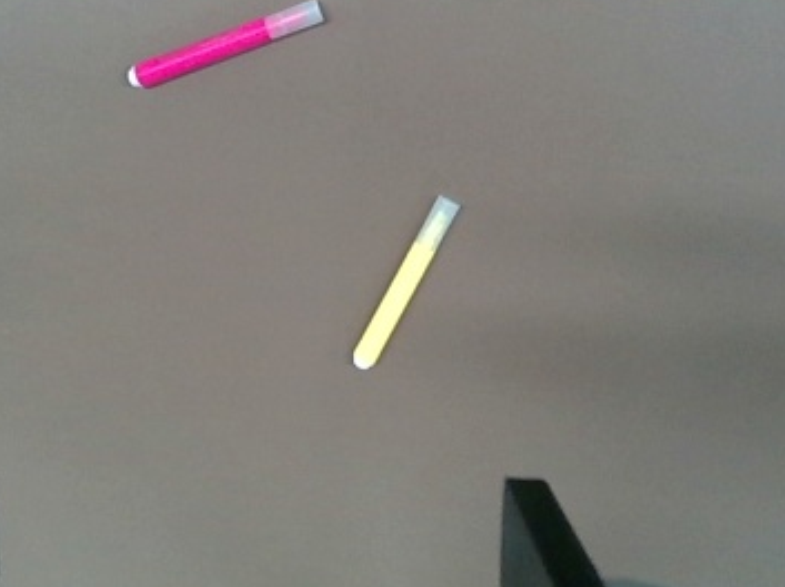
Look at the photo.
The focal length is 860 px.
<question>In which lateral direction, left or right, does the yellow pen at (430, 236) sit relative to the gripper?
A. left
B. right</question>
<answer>B.</answer>
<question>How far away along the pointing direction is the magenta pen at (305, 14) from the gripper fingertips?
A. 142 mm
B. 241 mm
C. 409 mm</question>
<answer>C.</answer>
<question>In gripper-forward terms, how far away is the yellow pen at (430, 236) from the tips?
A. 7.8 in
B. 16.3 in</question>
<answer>B.</answer>
